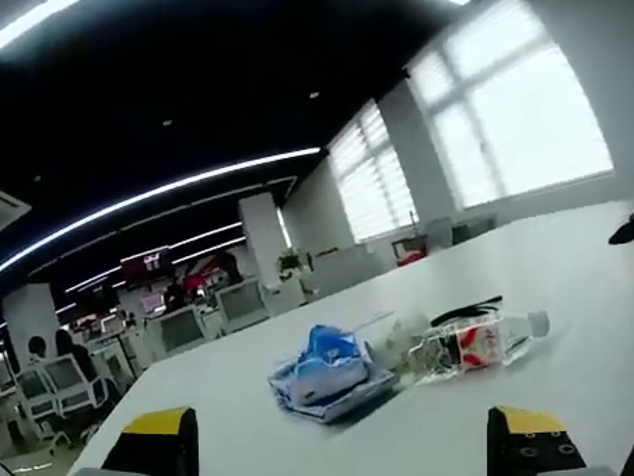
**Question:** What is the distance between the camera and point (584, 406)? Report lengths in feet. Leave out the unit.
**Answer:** 0.5

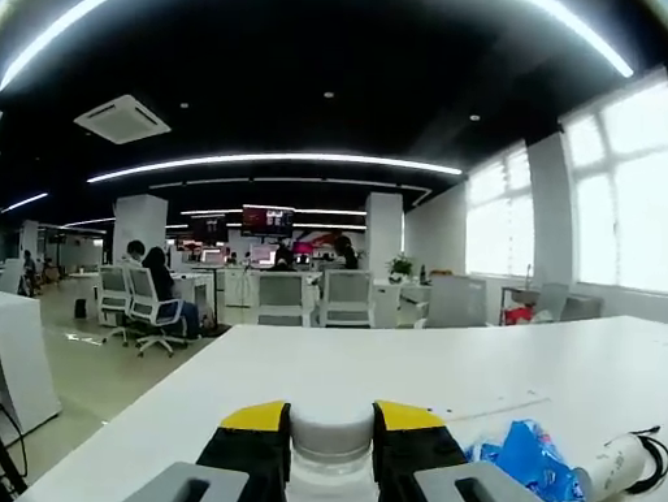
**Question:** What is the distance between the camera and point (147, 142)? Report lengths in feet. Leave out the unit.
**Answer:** 11.0

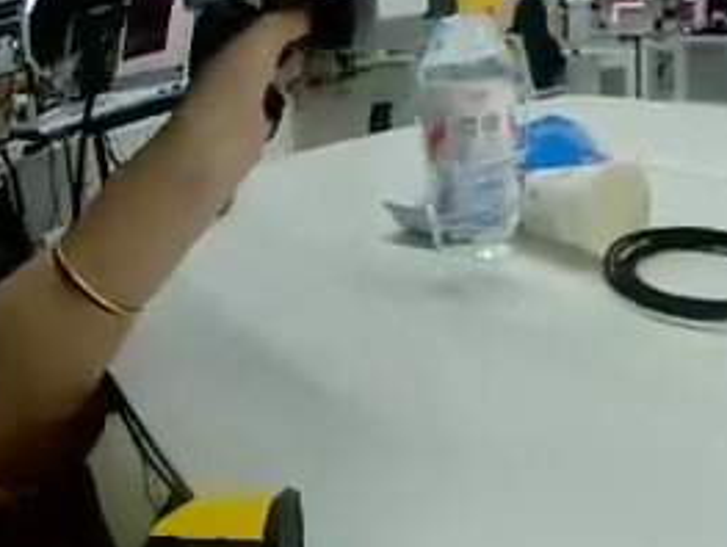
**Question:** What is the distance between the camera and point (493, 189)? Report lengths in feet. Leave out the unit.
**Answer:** 1.1

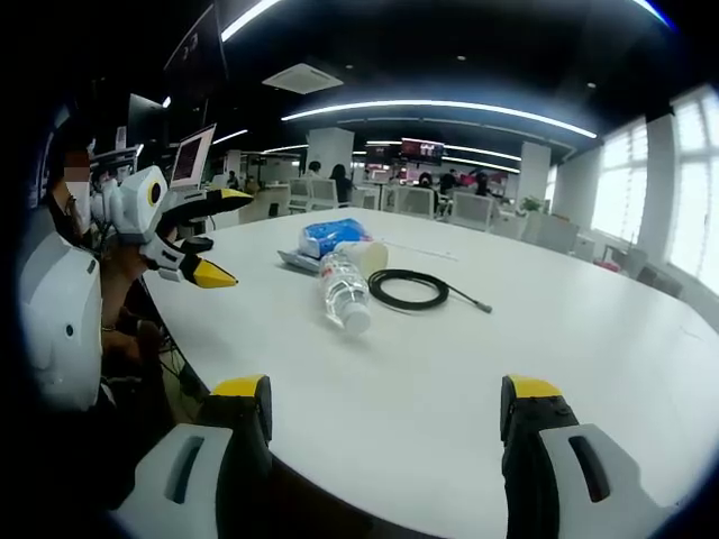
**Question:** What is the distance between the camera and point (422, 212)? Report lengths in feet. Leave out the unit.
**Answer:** 8.8

